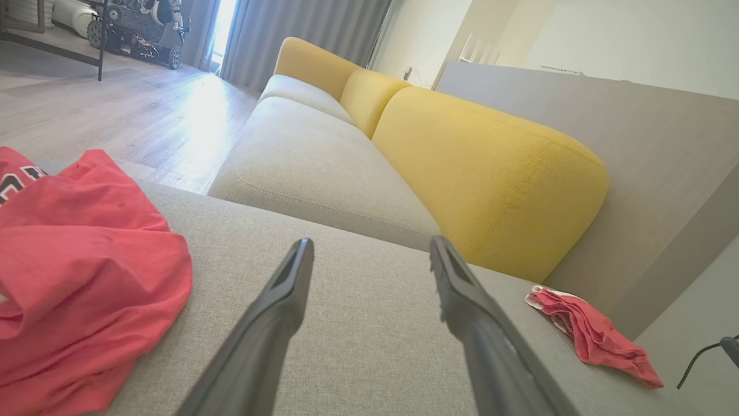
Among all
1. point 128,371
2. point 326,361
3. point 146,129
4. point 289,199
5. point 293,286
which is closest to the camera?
point 293,286

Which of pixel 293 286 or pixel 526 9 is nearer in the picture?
pixel 293 286

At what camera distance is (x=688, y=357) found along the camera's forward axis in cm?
71.2

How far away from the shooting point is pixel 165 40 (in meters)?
2.652

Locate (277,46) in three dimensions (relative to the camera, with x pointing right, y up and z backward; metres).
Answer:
(-1.010, 1.770, -3.285)

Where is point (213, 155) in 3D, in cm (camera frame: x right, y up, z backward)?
(-75.6, 25.3, -143.4)

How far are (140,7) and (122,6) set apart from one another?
0.135m

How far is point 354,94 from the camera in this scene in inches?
90.88

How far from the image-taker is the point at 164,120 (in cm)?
157.3

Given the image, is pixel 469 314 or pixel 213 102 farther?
pixel 213 102

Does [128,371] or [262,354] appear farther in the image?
[128,371]

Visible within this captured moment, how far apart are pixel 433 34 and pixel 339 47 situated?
1687 millimetres

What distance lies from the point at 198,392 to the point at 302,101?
1795mm

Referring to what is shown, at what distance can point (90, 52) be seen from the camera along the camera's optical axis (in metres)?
2.111

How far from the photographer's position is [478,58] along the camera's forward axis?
5.895ft

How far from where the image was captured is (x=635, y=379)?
418mm

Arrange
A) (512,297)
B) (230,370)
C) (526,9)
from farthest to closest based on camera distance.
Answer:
(526,9) → (512,297) → (230,370)

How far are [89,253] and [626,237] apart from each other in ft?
3.187

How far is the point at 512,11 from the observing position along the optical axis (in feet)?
5.853

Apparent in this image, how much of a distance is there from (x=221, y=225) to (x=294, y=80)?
2252 mm

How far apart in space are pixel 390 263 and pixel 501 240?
422 millimetres

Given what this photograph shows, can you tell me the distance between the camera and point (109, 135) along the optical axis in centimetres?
119.4

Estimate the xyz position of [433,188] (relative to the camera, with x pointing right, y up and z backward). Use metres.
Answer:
(0.207, 0.061, -0.960)
